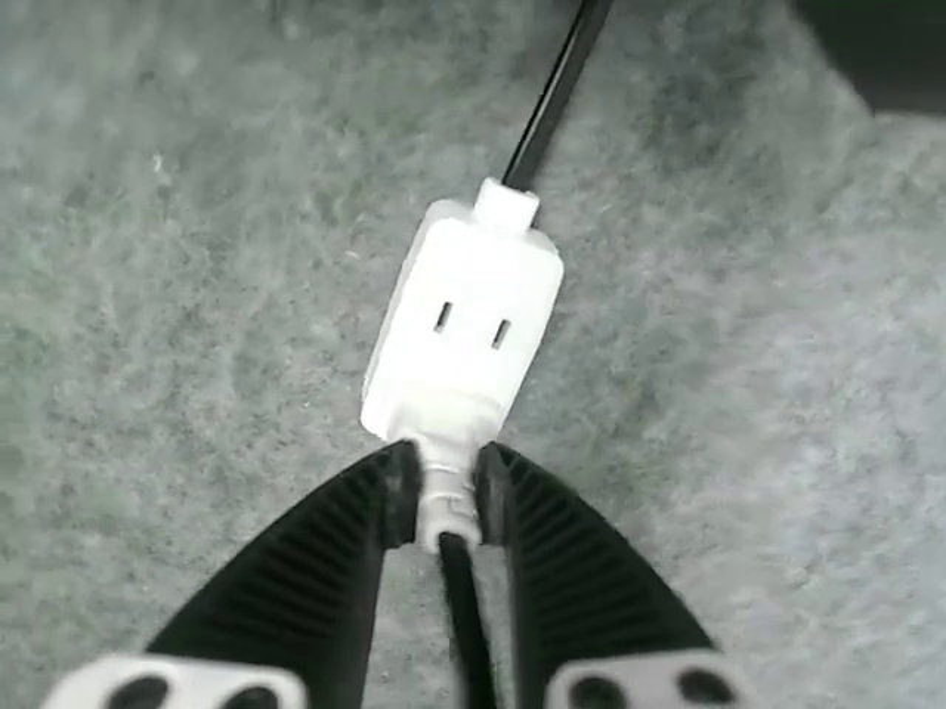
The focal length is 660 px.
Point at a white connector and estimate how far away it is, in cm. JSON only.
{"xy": [470, 306], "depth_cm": 12.8}
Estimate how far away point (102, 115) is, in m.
0.126
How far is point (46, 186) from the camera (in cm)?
13.2
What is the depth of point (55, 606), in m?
0.181
